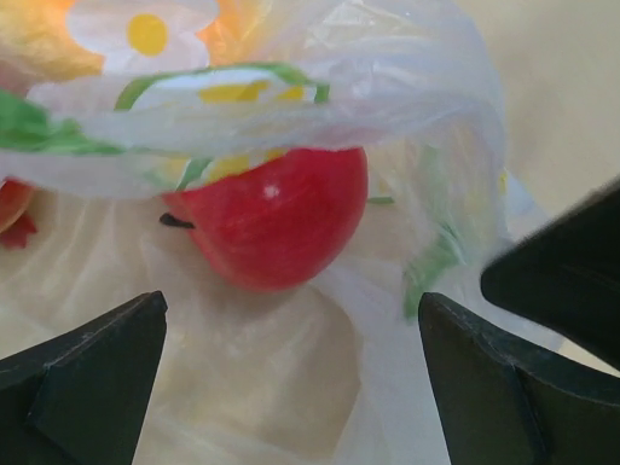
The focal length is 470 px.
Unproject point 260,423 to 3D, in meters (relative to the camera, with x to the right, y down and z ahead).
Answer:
(-0.022, 0.081, 0.198)

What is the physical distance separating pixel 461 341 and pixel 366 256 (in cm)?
11.9

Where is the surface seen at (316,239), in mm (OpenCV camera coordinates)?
(2, 2, 169)

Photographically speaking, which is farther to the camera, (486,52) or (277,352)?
(486,52)

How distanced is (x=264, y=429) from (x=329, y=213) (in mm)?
99

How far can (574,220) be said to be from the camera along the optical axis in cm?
12.0

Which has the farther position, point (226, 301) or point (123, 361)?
point (226, 301)

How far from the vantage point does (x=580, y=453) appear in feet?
0.199

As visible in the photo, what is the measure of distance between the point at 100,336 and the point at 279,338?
0.366ft

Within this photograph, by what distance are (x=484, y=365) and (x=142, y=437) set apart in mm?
146

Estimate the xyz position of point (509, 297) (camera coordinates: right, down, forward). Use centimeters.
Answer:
(6.2, 2.0, 14.8)

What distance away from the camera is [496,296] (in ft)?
0.499

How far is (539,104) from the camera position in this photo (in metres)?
0.282

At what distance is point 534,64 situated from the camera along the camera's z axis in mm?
286

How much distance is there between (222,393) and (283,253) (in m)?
0.073

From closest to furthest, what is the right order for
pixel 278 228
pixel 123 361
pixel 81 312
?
pixel 123 361
pixel 278 228
pixel 81 312

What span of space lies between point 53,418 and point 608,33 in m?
0.372

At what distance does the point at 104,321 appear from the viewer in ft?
0.377

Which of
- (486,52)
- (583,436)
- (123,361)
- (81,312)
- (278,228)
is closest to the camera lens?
(583,436)

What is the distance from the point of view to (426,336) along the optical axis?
143 mm

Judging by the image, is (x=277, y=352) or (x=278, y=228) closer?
(x=278, y=228)

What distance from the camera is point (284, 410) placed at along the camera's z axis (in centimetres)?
20.2

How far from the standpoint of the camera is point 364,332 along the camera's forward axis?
0.721 ft
